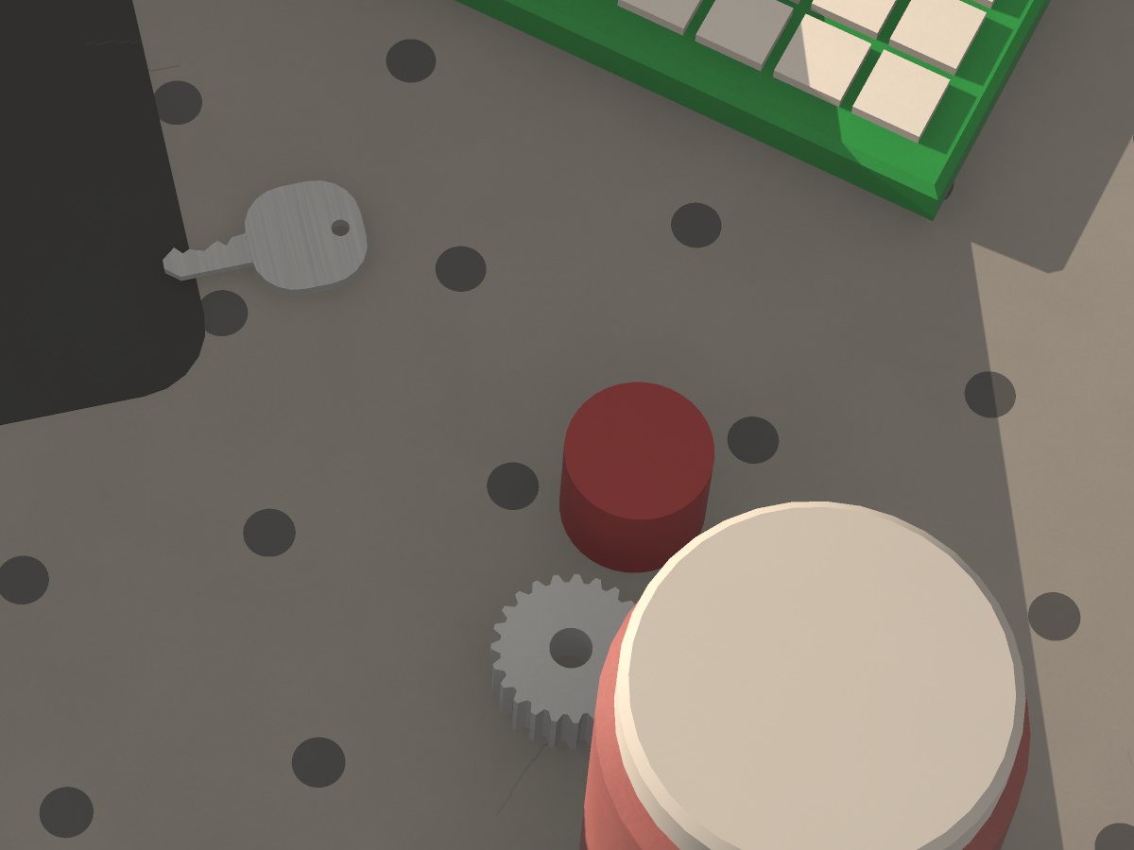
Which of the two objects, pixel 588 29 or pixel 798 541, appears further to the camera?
pixel 588 29

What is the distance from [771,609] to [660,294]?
0.576ft

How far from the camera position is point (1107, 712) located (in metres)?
0.936

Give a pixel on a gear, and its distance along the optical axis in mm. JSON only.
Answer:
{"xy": [547, 638], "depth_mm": 922}

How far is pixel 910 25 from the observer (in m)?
0.983

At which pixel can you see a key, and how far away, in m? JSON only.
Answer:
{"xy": [288, 242], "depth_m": 0.971}

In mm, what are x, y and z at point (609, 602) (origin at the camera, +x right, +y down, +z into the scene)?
(9, 37, 926)

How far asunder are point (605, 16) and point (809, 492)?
117 millimetres

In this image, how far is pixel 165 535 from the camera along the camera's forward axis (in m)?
0.945

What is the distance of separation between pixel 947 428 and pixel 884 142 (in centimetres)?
6.5

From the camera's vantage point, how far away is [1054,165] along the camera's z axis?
989 millimetres

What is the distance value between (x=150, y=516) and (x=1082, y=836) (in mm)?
206

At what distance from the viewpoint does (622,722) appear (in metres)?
0.801

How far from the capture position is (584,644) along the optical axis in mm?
928

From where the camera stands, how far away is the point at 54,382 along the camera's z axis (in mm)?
959

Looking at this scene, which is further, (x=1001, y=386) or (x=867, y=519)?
(x=1001, y=386)

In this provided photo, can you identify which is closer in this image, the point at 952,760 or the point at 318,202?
the point at 952,760

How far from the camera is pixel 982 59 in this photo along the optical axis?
98.3cm

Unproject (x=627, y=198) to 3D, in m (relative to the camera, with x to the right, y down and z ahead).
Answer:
(0.013, -0.050, 0.982)
